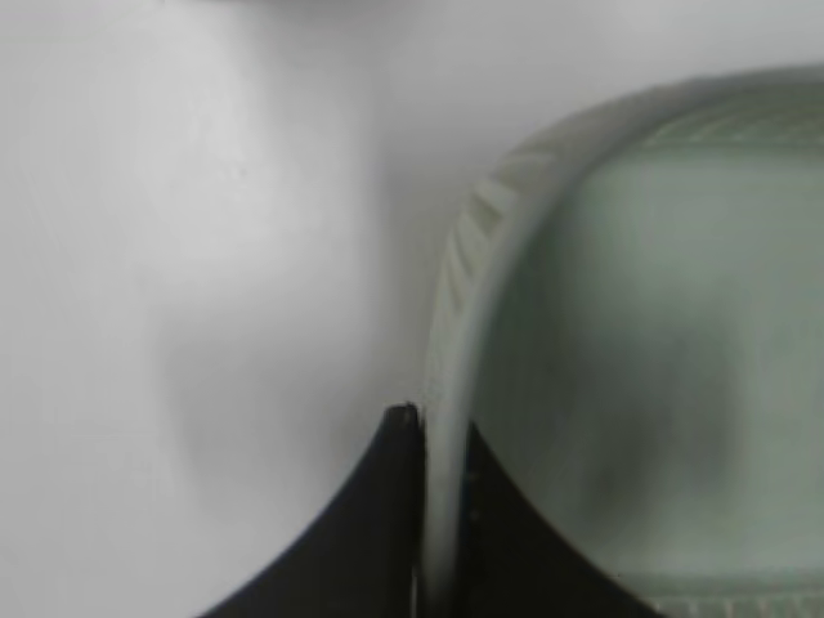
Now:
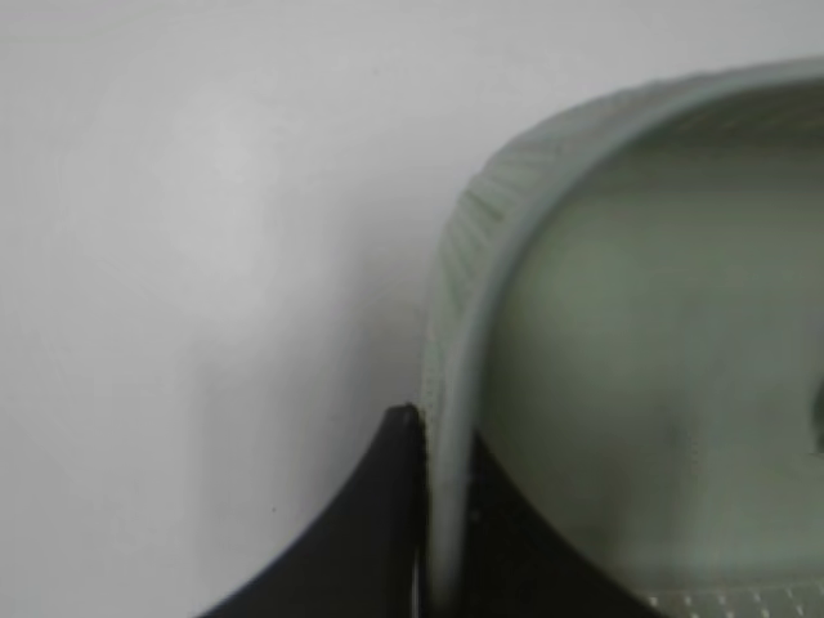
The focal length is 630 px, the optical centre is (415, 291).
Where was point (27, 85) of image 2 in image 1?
out of view
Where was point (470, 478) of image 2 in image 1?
on the gripper
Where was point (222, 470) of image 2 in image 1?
out of view
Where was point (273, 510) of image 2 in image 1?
out of view
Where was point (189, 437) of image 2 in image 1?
out of view
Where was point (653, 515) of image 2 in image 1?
out of view
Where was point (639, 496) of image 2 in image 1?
out of view
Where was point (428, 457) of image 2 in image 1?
on the gripper
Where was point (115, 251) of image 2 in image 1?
out of view
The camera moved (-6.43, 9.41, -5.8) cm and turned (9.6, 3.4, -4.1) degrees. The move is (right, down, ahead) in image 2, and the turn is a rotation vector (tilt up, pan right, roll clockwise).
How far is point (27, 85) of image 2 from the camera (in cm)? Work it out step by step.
Same point in image 1: out of view, so can't triangulate
Depth ≈ 19.6 cm
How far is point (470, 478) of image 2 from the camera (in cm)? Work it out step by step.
Same point in image 1: it moves with the camera, so can't triangulate
Depth ≈ 9.1 cm
